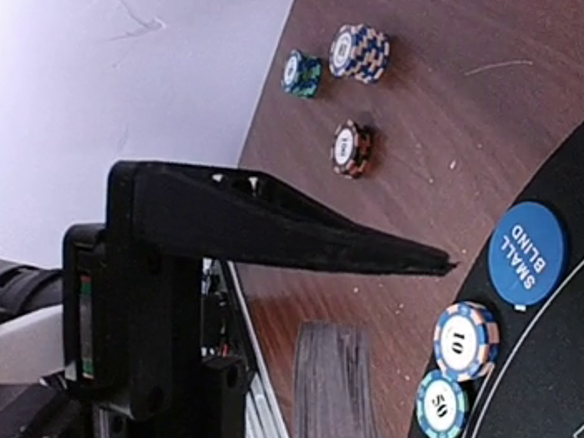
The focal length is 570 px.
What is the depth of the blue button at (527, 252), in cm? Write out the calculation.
True size ≈ 4.8 cm
Edges: (527, 202), (527, 305)
Apparent size = 305 − 202 = 103 px
Depth = focal length × true size / apparent size = 570 × 4.8 / 103 = 26.6 cm
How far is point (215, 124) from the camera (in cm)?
73.1
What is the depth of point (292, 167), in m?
0.536
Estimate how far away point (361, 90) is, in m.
0.434
